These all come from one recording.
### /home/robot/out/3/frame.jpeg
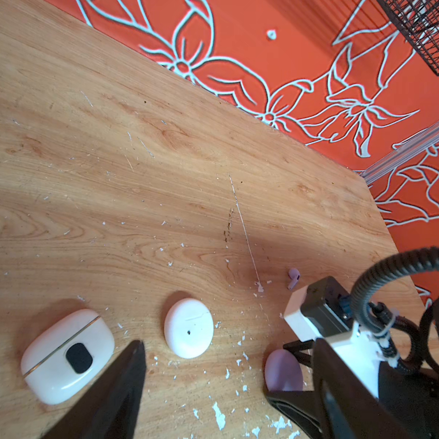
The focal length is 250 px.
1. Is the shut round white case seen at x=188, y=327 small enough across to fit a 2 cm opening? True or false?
False
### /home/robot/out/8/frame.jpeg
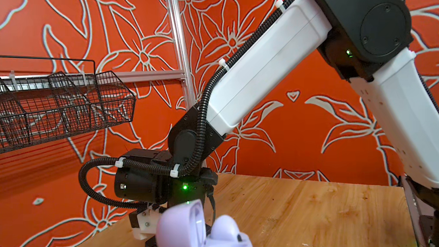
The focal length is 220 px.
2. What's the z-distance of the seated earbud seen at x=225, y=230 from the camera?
8.5 cm
